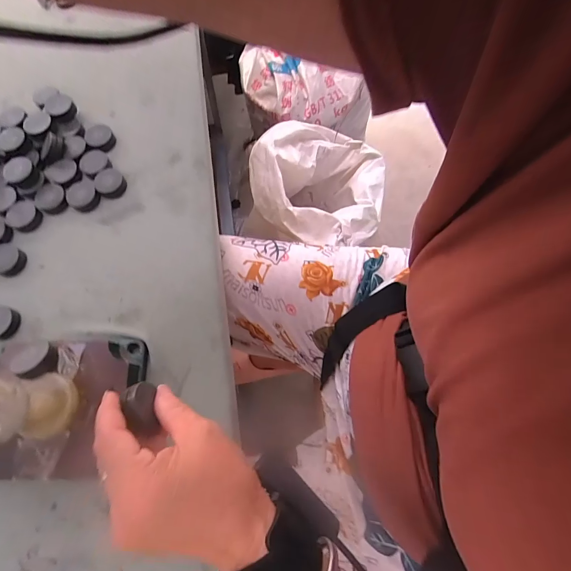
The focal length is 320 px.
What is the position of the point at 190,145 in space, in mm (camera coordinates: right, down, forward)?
(-118, -175, 399)

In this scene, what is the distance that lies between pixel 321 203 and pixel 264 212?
46.8 centimetres

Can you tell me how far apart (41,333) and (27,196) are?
0.169 meters

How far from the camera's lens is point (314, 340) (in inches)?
16.06

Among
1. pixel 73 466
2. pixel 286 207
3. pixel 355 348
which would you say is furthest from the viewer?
pixel 286 207

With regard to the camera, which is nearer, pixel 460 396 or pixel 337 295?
pixel 460 396

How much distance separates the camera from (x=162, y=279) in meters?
0.333

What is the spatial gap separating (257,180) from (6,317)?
463mm

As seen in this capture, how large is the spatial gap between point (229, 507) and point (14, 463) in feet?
0.670

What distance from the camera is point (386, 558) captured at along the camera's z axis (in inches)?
12.19

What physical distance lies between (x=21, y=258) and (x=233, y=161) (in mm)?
926

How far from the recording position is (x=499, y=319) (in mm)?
166

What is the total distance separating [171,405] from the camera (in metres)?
0.215

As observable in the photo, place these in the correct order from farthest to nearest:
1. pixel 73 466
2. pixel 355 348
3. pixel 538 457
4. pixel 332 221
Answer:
1. pixel 332 221
2. pixel 355 348
3. pixel 73 466
4. pixel 538 457

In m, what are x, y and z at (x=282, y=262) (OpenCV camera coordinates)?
(-0.005, -0.028, 0.392)

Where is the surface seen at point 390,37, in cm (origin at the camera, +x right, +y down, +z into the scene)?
(4.1, -9.9, 13.3)

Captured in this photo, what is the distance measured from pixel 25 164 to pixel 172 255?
20.9cm

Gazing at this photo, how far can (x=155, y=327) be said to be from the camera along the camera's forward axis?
314mm

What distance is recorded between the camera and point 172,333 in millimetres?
310

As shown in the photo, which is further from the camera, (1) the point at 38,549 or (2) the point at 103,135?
(2) the point at 103,135

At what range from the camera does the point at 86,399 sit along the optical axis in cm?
26.3

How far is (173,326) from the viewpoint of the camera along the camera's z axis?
31.3 centimetres

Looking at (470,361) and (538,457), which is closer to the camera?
(538,457)
